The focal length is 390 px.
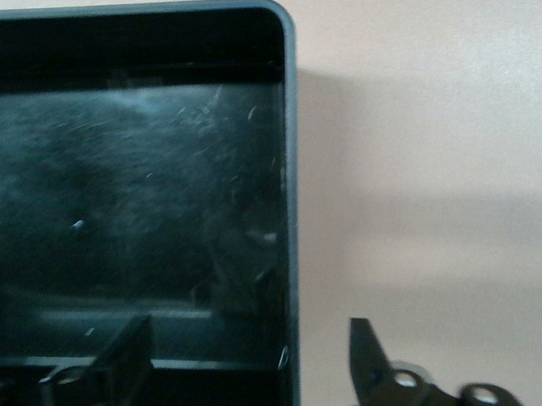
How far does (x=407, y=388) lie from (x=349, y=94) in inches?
7.47

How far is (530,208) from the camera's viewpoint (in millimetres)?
256

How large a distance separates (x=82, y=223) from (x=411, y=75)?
24.9cm

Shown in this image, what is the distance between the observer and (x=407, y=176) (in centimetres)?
25.8

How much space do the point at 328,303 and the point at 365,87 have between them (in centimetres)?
15.2

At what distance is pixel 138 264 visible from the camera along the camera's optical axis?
0.286 meters

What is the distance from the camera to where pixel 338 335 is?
0.286m

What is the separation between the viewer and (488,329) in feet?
0.903

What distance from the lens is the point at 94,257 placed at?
0.288m

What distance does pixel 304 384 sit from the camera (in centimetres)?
29.7

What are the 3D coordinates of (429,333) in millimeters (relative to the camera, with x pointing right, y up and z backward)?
(115, -94, -280)

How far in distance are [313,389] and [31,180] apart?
258 millimetres

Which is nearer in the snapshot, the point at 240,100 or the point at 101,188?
the point at 240,100

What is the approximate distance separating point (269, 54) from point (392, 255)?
15.7cm

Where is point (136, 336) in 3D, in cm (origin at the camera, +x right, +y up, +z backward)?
(-4.8, -4.7, -14.0)

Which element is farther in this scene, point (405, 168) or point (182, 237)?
point (182, 237)

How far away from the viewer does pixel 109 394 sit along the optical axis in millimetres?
119

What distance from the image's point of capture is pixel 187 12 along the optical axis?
148 millimetres

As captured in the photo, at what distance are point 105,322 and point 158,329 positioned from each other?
0.134 feet

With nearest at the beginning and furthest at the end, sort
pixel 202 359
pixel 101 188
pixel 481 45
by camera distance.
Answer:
pixel 481 45 → pixel 101 188 → pixel 202 359

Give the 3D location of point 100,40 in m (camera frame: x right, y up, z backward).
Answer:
(-0.083, 0.079, -0.188)

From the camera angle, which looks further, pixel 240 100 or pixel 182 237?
pixel 182 237

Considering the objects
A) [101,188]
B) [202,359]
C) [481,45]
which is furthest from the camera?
[202,359]
